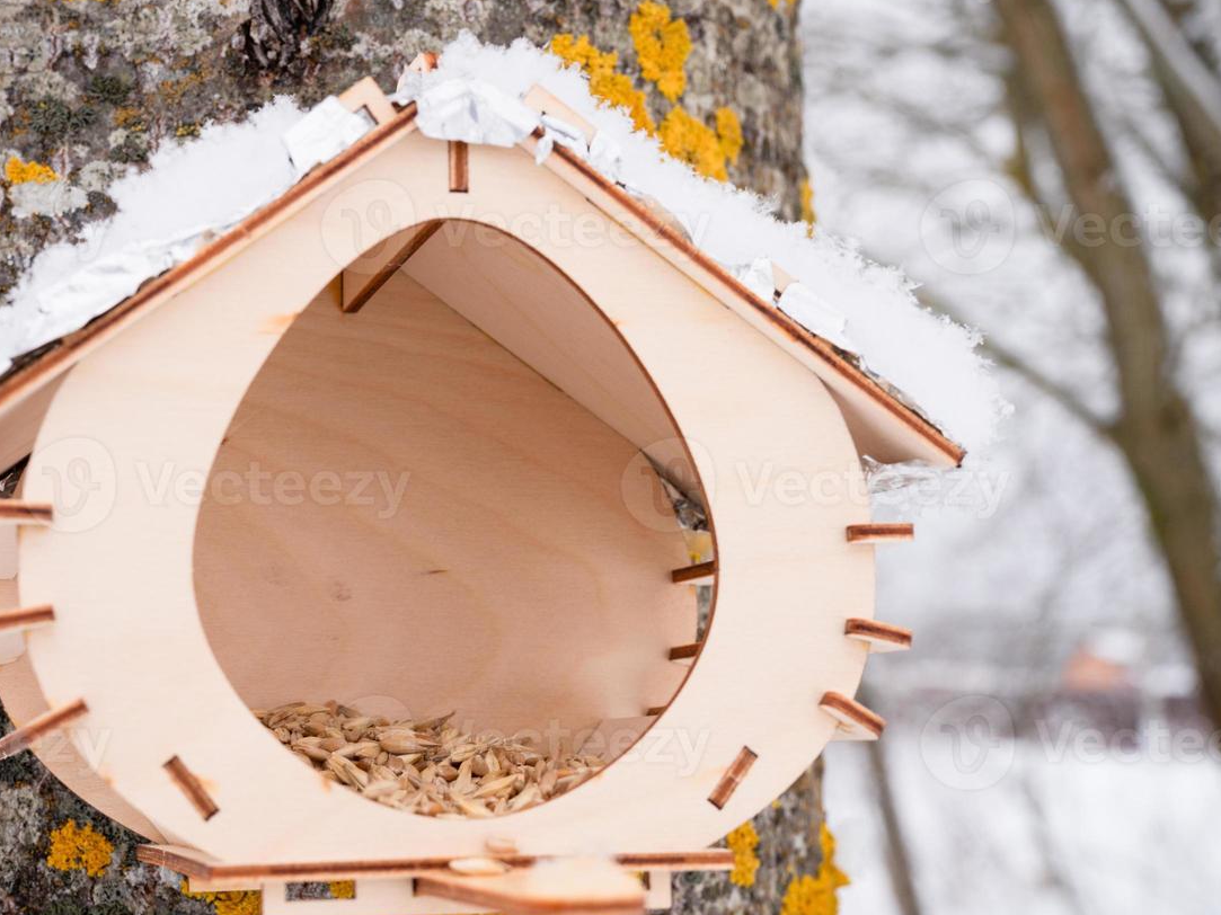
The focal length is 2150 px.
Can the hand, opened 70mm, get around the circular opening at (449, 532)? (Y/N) N
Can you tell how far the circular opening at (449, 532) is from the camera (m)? approx. 0.519m
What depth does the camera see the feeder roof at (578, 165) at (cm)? approx. 39.9cm
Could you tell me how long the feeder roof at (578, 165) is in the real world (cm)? approx. 17.8cm
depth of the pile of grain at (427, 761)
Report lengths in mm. approx. 463mm
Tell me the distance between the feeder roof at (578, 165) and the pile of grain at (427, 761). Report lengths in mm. approx. 138mm
